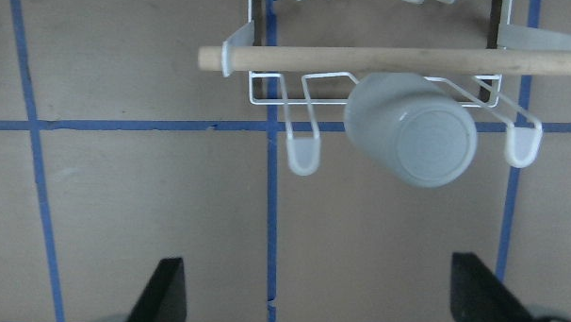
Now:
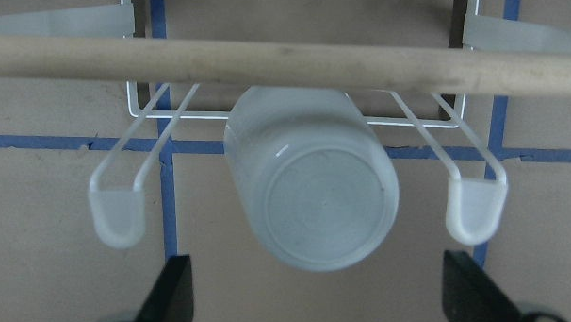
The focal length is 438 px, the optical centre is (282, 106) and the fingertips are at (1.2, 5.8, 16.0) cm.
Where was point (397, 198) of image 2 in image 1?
[476, 141]
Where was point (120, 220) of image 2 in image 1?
[307, 157]
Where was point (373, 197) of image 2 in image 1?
[462, 140]
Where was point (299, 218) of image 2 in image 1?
[417, 152]
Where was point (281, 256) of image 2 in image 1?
[405, 176]
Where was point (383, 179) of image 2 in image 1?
[468, 129]
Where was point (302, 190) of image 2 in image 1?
[419, 135]
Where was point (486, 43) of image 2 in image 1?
[516, 44]
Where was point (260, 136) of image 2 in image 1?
[388, 105]
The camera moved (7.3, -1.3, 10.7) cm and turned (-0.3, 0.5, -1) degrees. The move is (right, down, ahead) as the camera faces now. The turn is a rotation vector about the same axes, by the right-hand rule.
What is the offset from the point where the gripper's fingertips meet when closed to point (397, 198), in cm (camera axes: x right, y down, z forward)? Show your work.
In image 1: (476, 141)
Lens distortion: small
Without the rotation = (476, 141) rotated by (0.3, -0.5, 1) degrees = (471, 142)
Shift in x = 471 - 397 = 74 px
Pixels from centre = 471 - 282 = 189 px
Depth = (focal length × move right - pixels from centre × move ahead) / shift = (438 × 7.3 - 189 × 10.7) / 74 = (3197.4 - 2022.3) / 74 = 1175.1 / 74 = 15.9 cm
Right of the camera = (x - centre x) × depth / focal length = (397 - 282) × 15.9 / 438 = 4.2 cm
Down from the camera = (y - centre y) × depth / focal length = (198 - 106) × 15.9 / 438 = 3.3 cm
Offset = (right, down, depth) - fingertips = (4.2, 3.3, 15.9) - (1.2, 5.8, 16.0) = (3.0, -2.5, -0.1) cm
Between the fingers? no
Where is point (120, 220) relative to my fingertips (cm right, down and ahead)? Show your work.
In image 1: (307, 157)
Lens distortion: small
Without the rotation = (307, 157) rotated by (0.3, -0.5, 1) degrees = (302, 155)
Shift in x = 302 - 120 = 182 px
Pixels from centre = 302 - 282 = 20 px
Depth = (focal length × move right - pixels from centre × move ahead) / shift = (438 × 7.3 - 20 × 10.7) / 182 = (3197.4 - 214) / 182 = 2983.4 / 182 = 16.4 cm
Right of the camera = (x - centre x) × depth / focal length = (120 - 282) × 16.4 / 438 = -6.1 cm
Down from the camera = (y - centre y) × depth / focal length = (220 - 106) × 16.4 / 438 = 4.3 cm
Offset = (right, down, depth) - fingertips = (-6.1, 4.3, 16.4) - (1.2, 5.8, 16.0) = (-7.3, -1.5, 0.4) cm
Between the fingers? no
